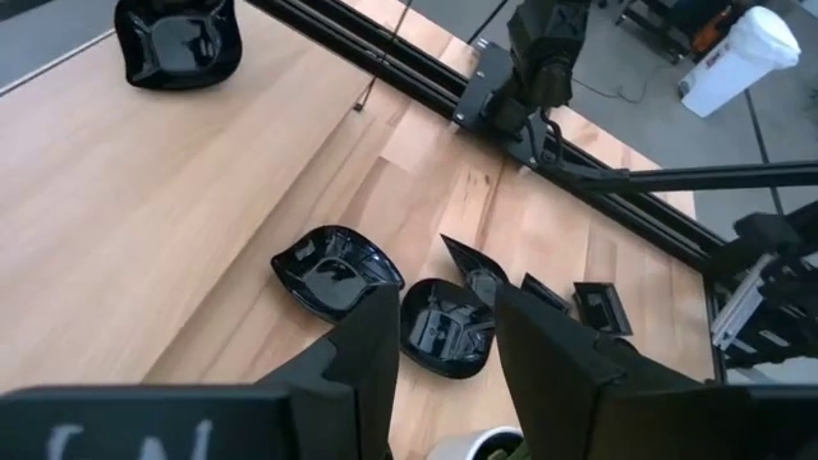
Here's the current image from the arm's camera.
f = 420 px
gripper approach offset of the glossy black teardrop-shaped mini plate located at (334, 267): 215 mm.
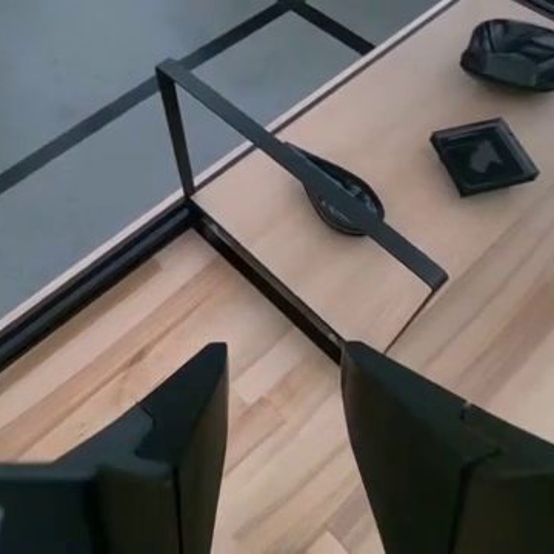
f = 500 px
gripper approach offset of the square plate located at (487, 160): 305 mm.
